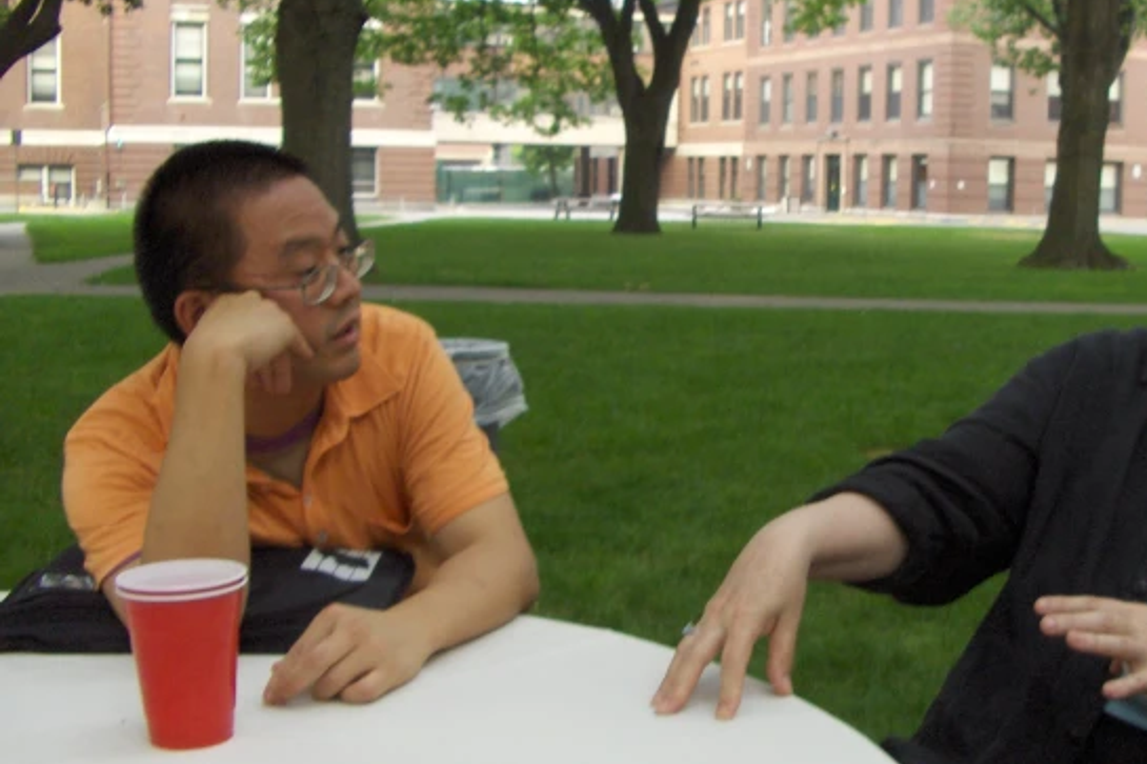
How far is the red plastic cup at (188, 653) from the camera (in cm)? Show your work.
Edges: (179, 559), (179, 750)
Physical size ≈ 19.5 cm
Size in pixels = 750 - 559 = 191 px
Focal length ≈ 1560 px
Distance from the camera = focal length · physical size / size in pixels = 1560 · 19.5 / 191 = 159.3 cm
